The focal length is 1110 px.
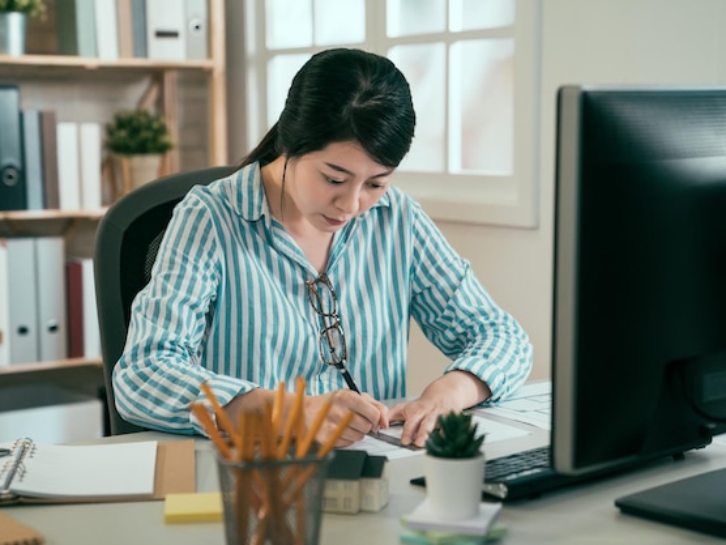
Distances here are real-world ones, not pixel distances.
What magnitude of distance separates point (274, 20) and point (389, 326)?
1.90 meters

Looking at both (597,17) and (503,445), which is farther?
(597,17)

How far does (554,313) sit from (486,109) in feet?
6.33

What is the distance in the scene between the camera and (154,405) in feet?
4.80

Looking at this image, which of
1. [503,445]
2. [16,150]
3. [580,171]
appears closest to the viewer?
[580,171]

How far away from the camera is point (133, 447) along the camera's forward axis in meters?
1.38

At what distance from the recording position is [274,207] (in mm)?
1764

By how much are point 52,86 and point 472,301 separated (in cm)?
215

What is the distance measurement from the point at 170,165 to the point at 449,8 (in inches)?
45.4

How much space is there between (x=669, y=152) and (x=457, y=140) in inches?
76.7

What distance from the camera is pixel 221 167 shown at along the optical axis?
1928 millimetres

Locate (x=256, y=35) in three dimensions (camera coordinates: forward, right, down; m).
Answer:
(3.54, -0.34, -0.76)

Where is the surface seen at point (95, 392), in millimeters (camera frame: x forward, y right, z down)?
(3705, -893, 402)

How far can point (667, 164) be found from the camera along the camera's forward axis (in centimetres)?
96

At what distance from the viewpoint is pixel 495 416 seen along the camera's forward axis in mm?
1556

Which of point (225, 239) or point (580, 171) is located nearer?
point (580, 171)

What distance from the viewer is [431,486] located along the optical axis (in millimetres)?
1007

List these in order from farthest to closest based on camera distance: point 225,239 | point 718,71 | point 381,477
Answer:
point 718,71, point 225,239, point 381,477

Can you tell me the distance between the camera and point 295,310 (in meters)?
1.73

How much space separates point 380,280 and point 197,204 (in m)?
0.33

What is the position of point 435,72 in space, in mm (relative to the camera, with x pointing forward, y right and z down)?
(2934, 192, -530)

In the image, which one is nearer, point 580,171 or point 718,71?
point 580,171

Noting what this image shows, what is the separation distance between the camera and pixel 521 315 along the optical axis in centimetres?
262
